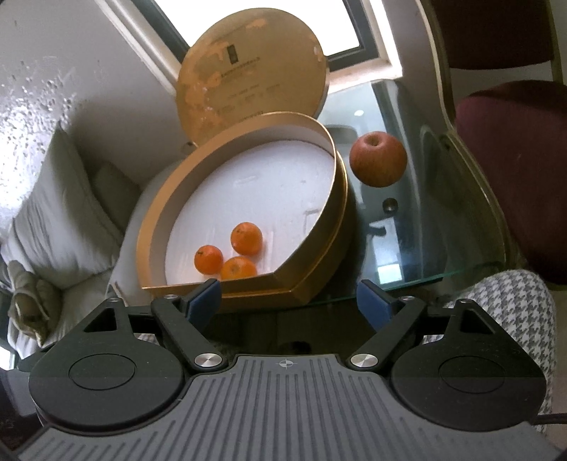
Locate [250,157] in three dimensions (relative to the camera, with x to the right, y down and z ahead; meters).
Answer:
(-0.078, -0.138, 0.509)

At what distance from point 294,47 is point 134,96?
42.1cm

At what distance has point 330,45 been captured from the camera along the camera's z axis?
1.894 feet

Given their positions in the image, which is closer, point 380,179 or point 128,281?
point 380,179

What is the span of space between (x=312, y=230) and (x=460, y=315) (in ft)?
0.647

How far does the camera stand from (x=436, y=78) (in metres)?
0.423

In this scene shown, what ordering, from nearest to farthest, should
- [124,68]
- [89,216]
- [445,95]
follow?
[445,95] < [124,68] < [89,216]

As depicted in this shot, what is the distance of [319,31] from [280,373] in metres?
0.733

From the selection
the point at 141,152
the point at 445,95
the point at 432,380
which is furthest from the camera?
the point at 141,152

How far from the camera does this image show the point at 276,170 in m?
0.454

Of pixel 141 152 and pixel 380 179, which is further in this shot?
pixel 141 152

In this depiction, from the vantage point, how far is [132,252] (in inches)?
20.97

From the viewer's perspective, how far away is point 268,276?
0.856 feet

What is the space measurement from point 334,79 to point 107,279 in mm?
921

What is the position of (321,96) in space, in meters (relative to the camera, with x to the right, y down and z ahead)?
(0.060, -0.246, 0.456)

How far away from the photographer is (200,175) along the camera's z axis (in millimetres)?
535

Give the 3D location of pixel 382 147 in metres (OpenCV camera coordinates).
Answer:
(0.119, -0.102, 0.315)

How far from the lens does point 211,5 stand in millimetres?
471

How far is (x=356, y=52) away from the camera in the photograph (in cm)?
56.5

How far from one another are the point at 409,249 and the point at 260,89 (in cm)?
41.1

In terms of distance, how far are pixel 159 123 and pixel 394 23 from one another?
2.057 feet

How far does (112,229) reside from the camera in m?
0.650

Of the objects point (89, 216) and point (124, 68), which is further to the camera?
point (89, 216)
